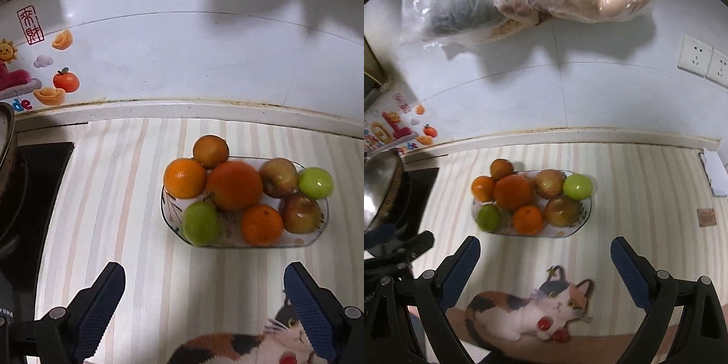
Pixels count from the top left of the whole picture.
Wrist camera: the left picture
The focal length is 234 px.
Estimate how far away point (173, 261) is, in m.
0.344
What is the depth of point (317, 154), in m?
0.444
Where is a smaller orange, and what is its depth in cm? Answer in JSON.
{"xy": [184, 177], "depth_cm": 33.0}
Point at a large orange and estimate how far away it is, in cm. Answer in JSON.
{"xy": [234, 184], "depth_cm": 32.1}
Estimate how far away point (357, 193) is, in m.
0.407
